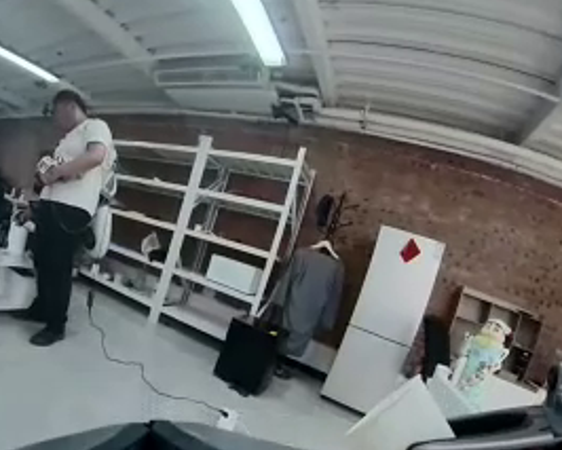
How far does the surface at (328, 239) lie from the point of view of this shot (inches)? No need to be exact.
Its depth is about 120 inches.
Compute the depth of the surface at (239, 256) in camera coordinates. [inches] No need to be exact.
It's 139 inches away.
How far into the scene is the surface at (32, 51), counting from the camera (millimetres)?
The depth is 3230 millimetres.
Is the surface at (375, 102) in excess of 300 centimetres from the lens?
Yes.
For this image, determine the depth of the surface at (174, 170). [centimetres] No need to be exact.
Approximately 399 centimetres.
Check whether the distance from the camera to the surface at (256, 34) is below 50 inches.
No.
